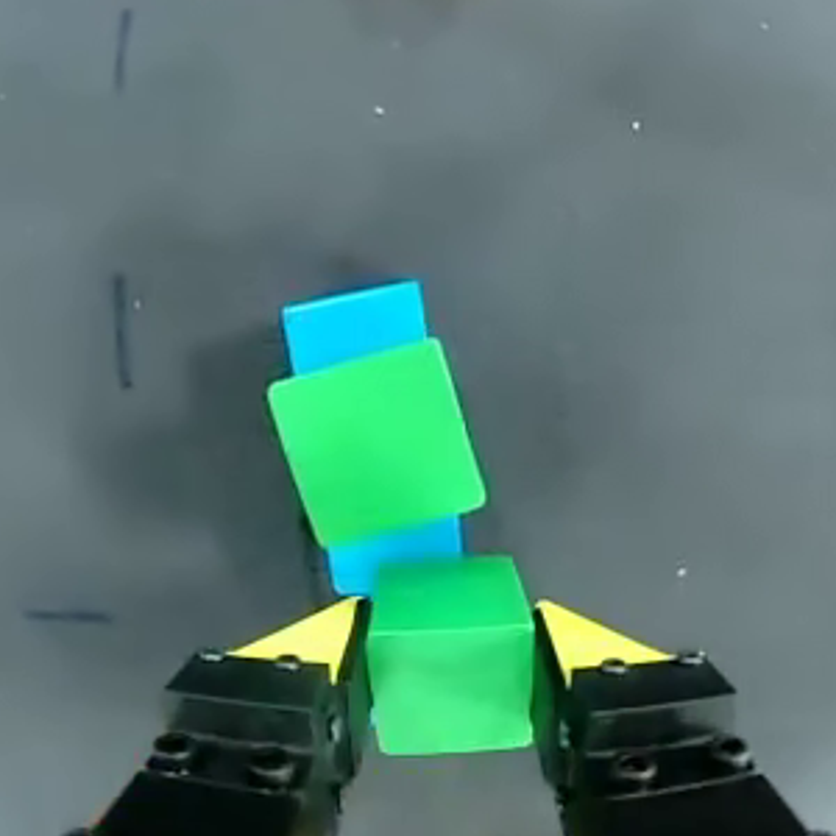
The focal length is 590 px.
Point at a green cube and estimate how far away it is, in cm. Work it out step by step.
Position in the image: (377, 444)
Edge pixels: (352, 360), (401, 528)
Apparent size = sqrt((401 - 352)^2 + (528 - 360)^2) = 175 px
Real size ≈ 2.9 cm
Depth = focal length * real size / apparent size = 590 * 2.9 / 175 = 9.8 cm
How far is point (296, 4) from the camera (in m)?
0.14
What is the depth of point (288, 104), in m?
0.15
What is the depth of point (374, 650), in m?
0.10
